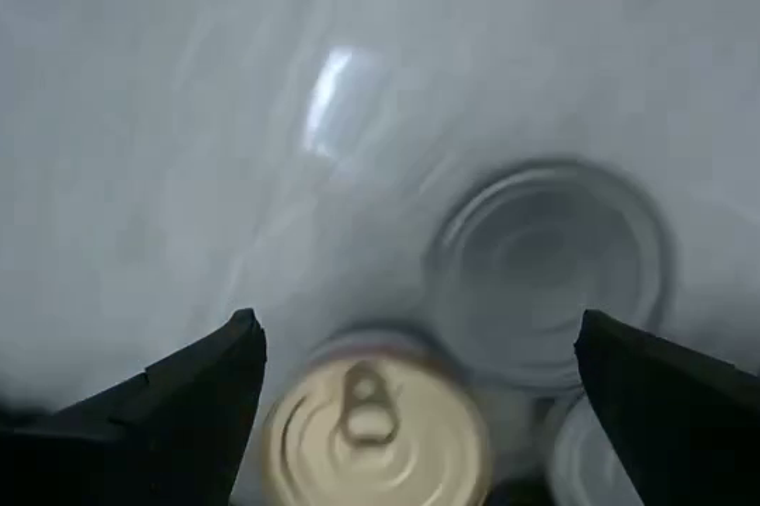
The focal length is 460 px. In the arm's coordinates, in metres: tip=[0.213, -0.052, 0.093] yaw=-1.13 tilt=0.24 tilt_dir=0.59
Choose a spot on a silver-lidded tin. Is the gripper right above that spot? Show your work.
Silver-lidded tin: pixel (551, 267)
Spot straight below the gripper: (412, 292)
Error right in the image ~ 0.049 m
Error up in the image ~ 0.009 m
Image right, in the arm's axes = (cos(yaw), sin(yaw)) = (cos(-1.13), sin(-1.13)) = (0.427, -0.904)
Image up, in the arm's axes = (-sin(yaw), cos(yaw)) = (0.904, 0.427)
Move = error right * image right + error up * image up = 0.049 * (0.427, -0.904) + 0.009 * (0.904, 0.427) = (0.029, -0.040) m
Goal = tip + move = (0.213, -0.052) + (0.029, -0.040) = (0.242, -0.092) m
Distance to move = sqrt(0.029**2 + (-0.040)**2) = 0.049 m
Lined up (within 0.02 m)? 0.049 >= 0.02, so no
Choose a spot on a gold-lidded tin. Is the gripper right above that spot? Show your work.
Gold-lidded tin: pixel (375, 439)
Spot straight below the gripper: (412, 292)
Error right in the image ~ -0.013 m
Error up in the image ~ -0.054 m
Image right, in the arm's axes = (cos(yaw), sin(yaw)) = (cos(-1.13), sin(-1.13)) = (0.427, -0.904)
Image up, in the arm's axes = (-sin(yaw), cos(yaw)) = (0.904, 0.427)
Move = error right * image right + error up * image up = -0.013 * (0.427, -0.904) + (-0.054) * (0.904, 0.427) = (-0.054, -0.011) m
Goal = tip + move = (0.213, -0.052) + (-0.054, -0.011) = (0.159, -0.063) m
Distance to move = sqrt((-0.054)**2 + (-0.011)**2) = 0.055 m
Lined up (within 0.02 m)? 0.055 >= 0.02, so no
